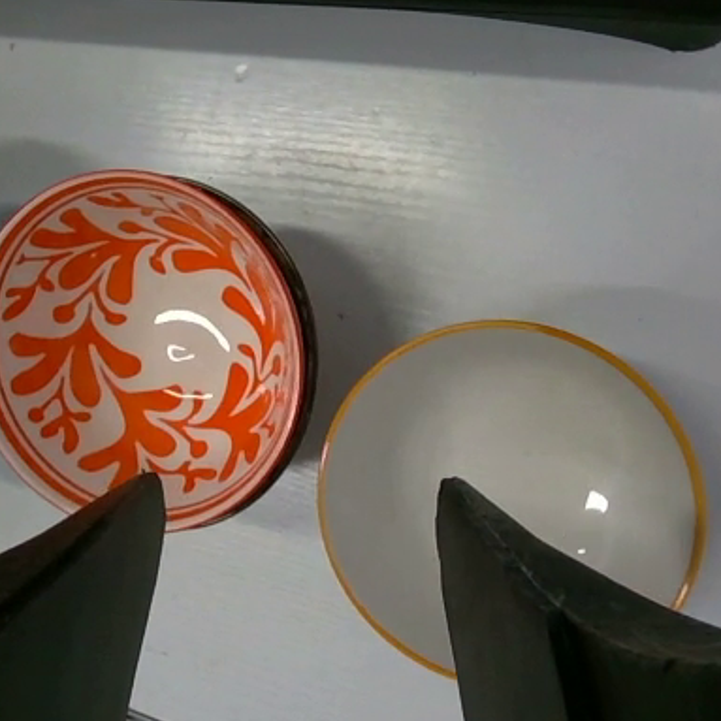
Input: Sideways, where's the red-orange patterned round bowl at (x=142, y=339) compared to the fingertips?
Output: 6.3 centimetres left
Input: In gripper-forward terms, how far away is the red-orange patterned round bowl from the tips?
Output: 11.3 centimetres
